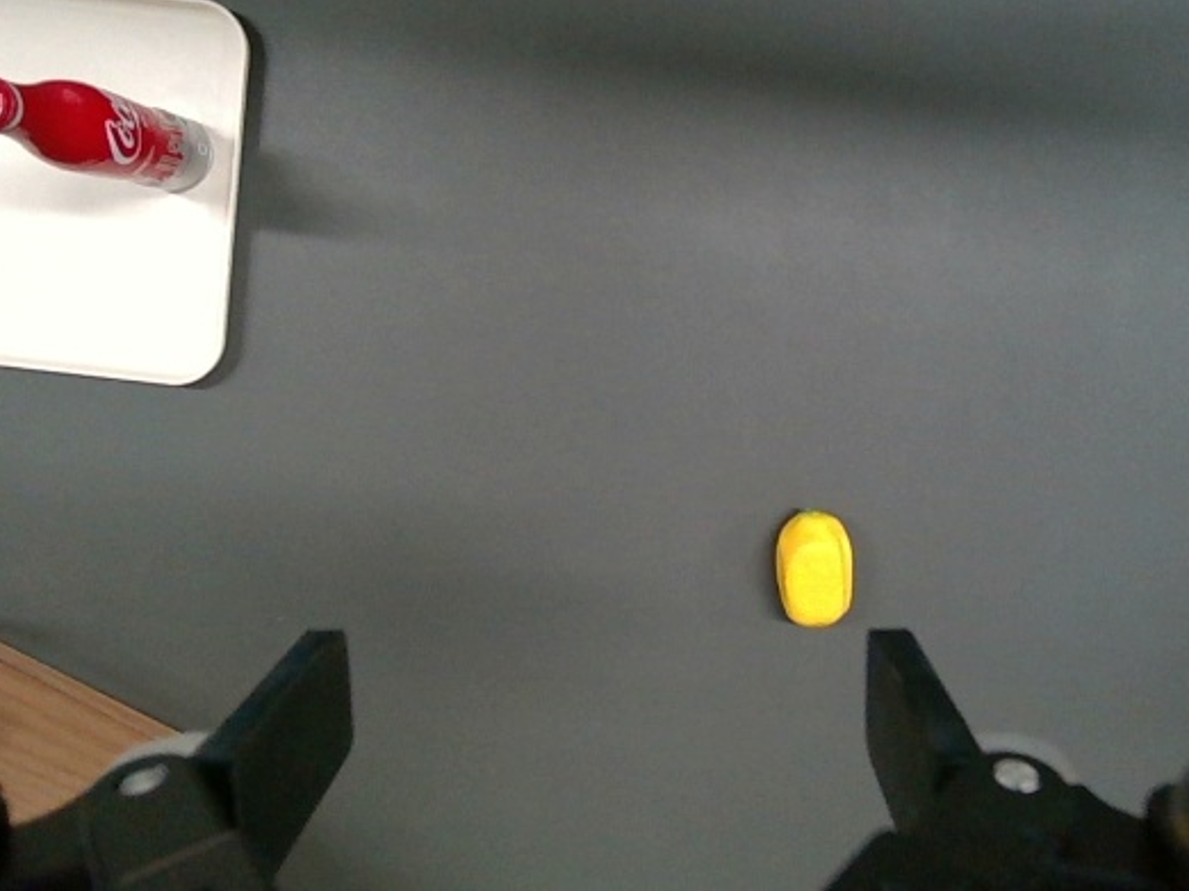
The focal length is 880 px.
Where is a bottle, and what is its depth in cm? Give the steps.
Position in the image: (83, 128)
Endpoints: (61, 167), (88, 85)
Size in the image = √((88 - 61)² + (167 - 85)²) = 86 px
Actual size ≈ 4.9 cm
Distance = focal length · actual size / size in the image = 880 · 4.9 / 86 = 50.1 cm
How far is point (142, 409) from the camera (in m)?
0.622
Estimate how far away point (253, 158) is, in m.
0.611
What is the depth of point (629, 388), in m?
0.626
